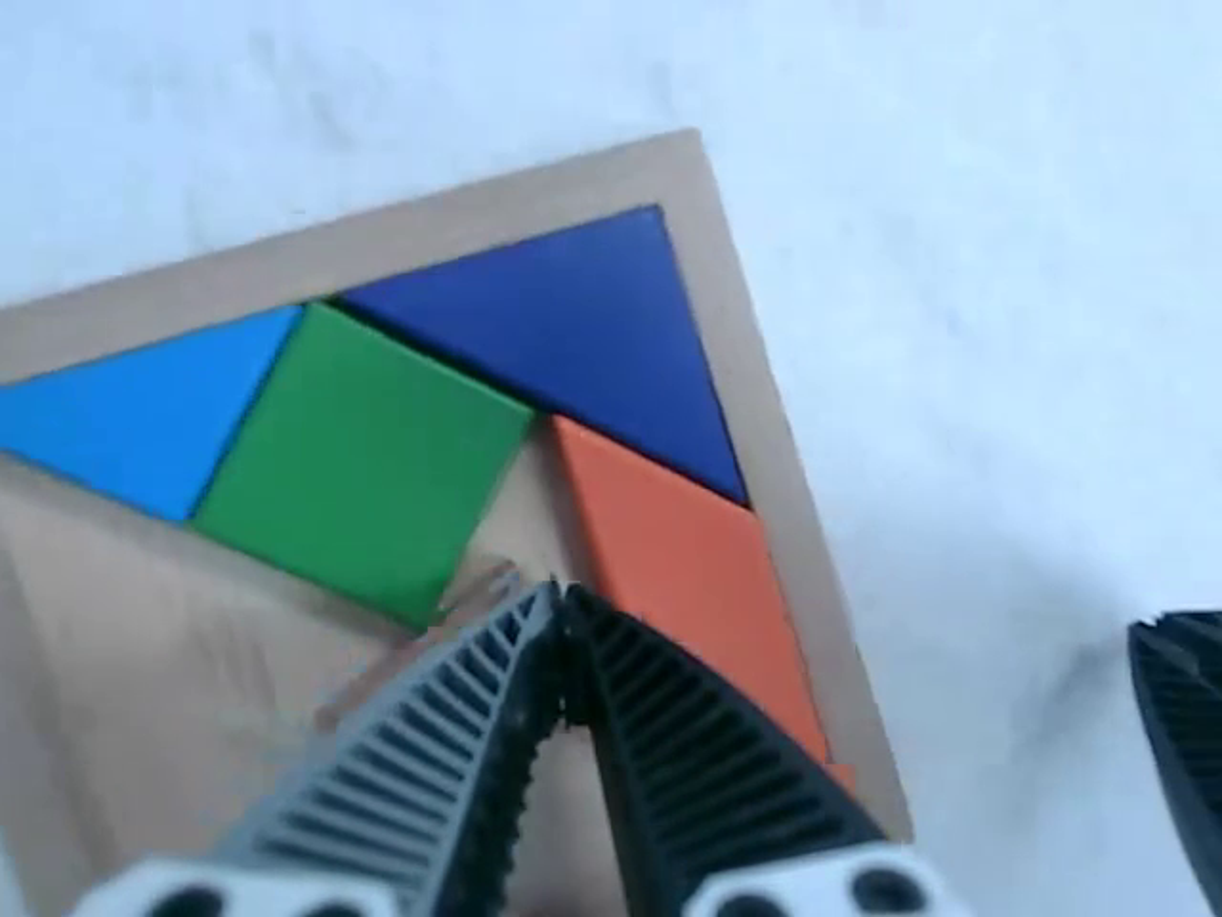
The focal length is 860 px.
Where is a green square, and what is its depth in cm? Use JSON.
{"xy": [363, 459], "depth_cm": 12.3}
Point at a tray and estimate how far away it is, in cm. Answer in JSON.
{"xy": [743, 381], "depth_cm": 13.5}
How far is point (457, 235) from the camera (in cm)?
12.7
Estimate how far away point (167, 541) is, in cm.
12.7
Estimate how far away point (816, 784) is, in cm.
8.7
